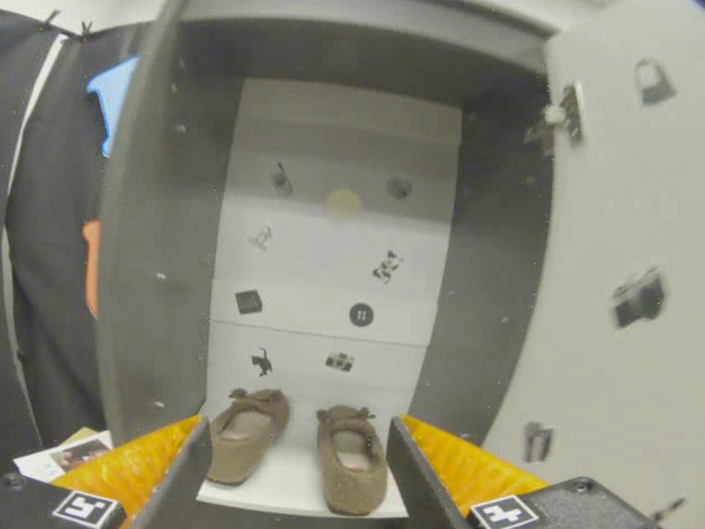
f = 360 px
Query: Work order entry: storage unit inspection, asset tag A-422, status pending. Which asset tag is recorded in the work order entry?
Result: A-422
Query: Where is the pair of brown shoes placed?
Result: The shoes rest on a white surface inside an open compartment with dark side walls.
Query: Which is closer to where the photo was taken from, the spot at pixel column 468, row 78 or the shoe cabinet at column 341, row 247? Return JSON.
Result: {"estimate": "spot at pixel column 468, row 78"}
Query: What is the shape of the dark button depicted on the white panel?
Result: The button is round.
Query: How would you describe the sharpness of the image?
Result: Somewhat soft and hazy
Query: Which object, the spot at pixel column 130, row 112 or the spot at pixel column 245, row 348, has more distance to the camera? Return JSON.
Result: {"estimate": "spot at pixel column 245, row 348"}
